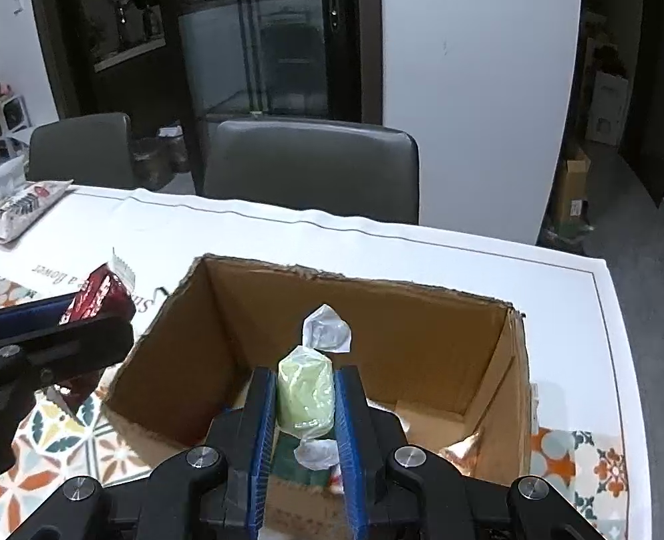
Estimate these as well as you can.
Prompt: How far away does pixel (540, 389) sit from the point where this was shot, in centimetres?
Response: 37.3 centimetres or so.

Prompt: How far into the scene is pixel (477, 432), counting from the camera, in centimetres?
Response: Maybe 27.3 centimetres.

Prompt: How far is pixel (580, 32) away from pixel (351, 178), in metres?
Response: Around 0.935 metres, point to point.

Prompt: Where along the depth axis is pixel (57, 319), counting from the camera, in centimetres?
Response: About 12.5 centimetres.

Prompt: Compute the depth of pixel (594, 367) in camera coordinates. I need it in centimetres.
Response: Around 38.6 centimetres.

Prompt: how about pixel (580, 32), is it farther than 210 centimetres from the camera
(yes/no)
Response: no

